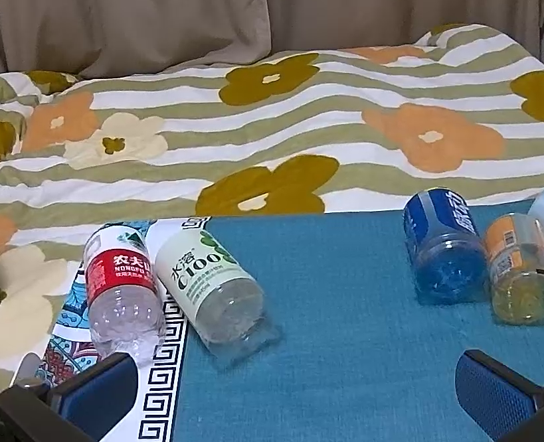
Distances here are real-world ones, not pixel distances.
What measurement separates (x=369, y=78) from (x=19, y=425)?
1.165 m

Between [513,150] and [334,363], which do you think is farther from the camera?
[513,150]

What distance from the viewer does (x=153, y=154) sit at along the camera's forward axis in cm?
105.0

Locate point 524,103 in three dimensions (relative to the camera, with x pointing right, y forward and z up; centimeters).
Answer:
(58.3, 102.4, 27.9)

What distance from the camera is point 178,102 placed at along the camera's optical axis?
1.224 metres

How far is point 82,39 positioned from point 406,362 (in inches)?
61.59

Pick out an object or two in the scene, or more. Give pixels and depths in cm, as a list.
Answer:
- flowered striped duvet (240, 129): 108.1 cm
- red-label bottle (121, 295): 37.4 cm
- orange-label bottle (519, 269): 34.5 cm
- teal tablecloth (340, 381): 35.4 cm
- green-white bottle (214, 295): 36.4 cm
- blue bottle (443, 245): 37.1 cm

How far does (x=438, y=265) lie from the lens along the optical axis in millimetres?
376

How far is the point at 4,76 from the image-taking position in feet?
4.576

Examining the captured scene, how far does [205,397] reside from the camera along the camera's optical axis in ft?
1.164

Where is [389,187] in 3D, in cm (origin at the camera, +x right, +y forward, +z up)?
(18.8, 78.1, 5.5)

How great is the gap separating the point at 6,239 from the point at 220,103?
0.600 meters

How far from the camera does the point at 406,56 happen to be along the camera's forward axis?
131.9 cm

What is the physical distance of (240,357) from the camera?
38.1 centimetres

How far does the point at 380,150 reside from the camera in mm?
868

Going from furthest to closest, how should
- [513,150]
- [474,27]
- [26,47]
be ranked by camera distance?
[26,47] → [474,27] → [513,150]

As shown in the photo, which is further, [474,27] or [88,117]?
[474,27]

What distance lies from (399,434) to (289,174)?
59.9cm
